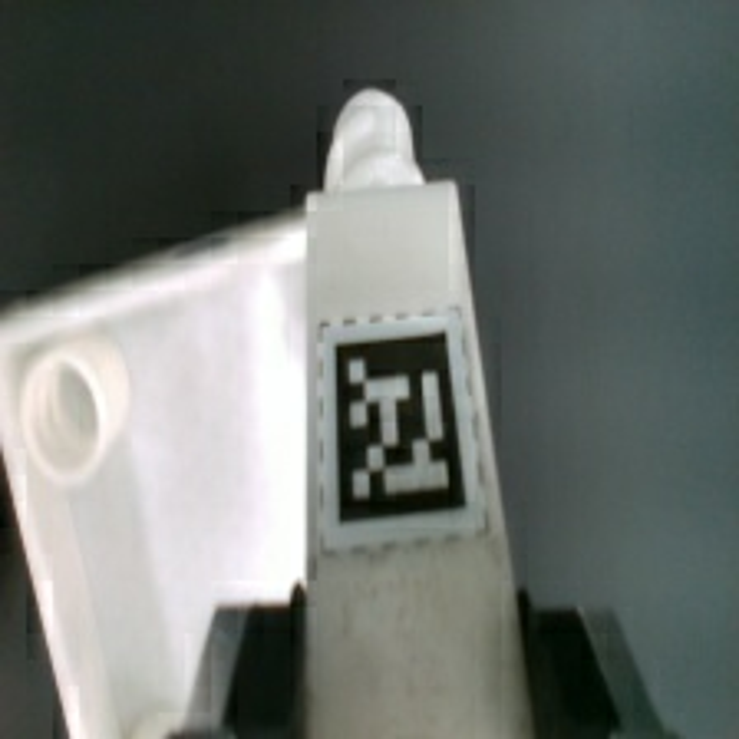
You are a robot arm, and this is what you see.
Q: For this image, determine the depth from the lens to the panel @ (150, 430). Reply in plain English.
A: About 23.5 centimeters from the camera.
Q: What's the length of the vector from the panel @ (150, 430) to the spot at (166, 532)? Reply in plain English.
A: 2.9 centimeters or so.
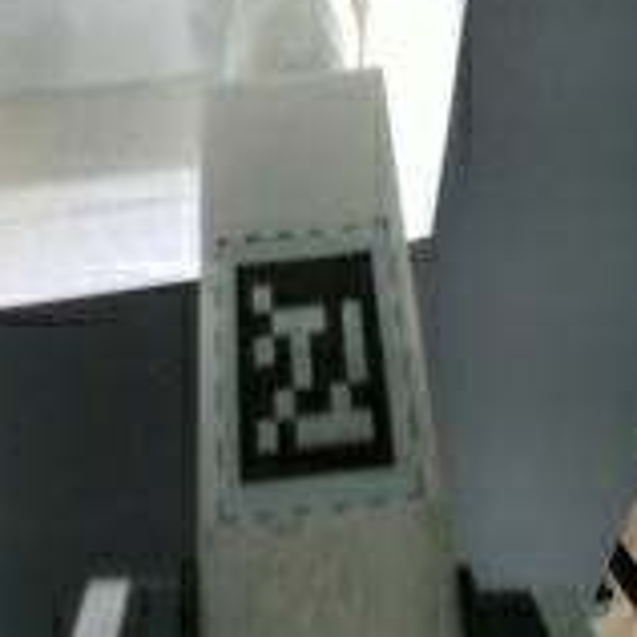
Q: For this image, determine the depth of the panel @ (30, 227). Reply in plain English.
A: About 18.5 centimeters from the camera.
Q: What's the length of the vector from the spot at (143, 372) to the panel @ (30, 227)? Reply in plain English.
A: 8.5 centimeters or so.
